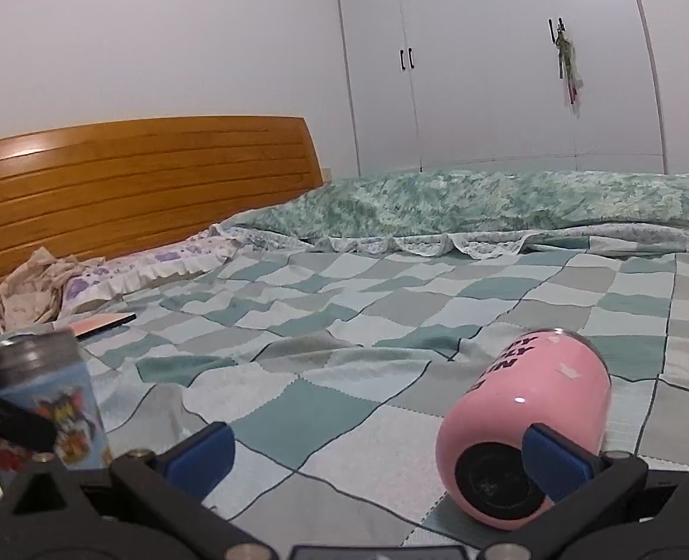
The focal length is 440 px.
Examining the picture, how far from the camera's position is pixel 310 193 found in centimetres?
157.9

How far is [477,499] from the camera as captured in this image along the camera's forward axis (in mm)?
190

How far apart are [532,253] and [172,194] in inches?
54.03

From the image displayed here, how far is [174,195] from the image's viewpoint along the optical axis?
1.659 metres

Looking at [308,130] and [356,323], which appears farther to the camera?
[308,130]

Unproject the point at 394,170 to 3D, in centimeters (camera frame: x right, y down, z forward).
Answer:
(28.2, -64.4, 253.7)

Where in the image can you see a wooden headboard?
[129, 189]

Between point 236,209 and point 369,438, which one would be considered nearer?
point 369,438

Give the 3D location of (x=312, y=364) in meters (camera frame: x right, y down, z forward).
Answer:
(-0.033, 0.087, 0.451)

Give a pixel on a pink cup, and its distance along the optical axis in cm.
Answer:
[530,390], 18.9 cm

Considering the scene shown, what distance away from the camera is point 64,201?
4.334 feet

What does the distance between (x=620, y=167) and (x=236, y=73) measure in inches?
74.02

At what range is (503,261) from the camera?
32.35 inches

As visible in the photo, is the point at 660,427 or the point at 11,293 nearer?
the point at 660,427

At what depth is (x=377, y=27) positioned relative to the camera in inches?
93.12

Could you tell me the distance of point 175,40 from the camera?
5.612ft

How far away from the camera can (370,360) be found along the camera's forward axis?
43.9 cm

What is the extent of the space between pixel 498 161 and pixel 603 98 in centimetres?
64.9

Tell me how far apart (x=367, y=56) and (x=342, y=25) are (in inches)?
12.61
